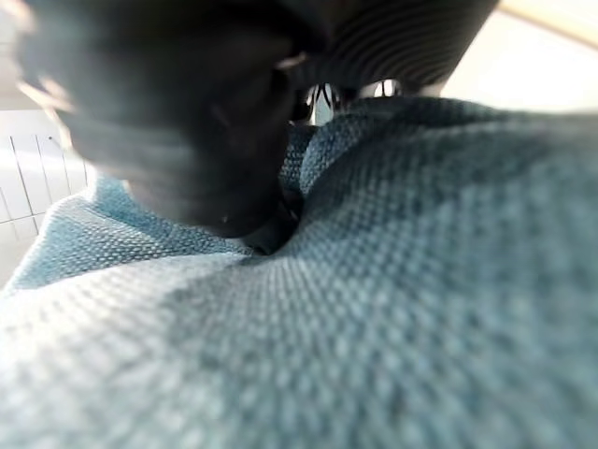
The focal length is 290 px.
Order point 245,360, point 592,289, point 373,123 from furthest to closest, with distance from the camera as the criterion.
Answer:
point 373,123 > point 245,360 > point 592,289

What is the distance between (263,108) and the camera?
61 mm

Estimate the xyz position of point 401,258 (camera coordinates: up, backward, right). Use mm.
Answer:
(-4, -61, 24)

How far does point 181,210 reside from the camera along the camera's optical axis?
2.86 inches

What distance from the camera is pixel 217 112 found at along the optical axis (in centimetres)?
5.4

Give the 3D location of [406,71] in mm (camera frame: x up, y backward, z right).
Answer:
(42, -74, 31)

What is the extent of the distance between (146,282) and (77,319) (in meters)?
0.019

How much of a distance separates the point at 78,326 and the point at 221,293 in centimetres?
3.2

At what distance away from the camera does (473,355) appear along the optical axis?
4.6 cm

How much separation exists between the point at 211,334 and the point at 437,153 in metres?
0.064

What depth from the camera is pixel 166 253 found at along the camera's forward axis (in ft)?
0.338

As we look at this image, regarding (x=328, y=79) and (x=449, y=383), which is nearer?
(x=449, y=383)

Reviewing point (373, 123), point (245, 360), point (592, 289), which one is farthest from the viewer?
point (373, 123)

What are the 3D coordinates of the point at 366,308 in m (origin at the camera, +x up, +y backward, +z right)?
(-0.014, -0.060, 0.017)

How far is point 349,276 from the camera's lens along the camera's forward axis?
0.221ft

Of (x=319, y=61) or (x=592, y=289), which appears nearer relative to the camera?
(x=592, y=289)

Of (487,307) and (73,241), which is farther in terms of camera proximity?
(73,241)

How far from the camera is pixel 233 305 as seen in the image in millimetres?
74

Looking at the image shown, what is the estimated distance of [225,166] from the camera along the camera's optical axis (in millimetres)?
64

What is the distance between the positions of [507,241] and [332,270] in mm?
35

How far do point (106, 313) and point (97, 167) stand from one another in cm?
3.3

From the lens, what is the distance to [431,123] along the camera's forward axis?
2.87 inches
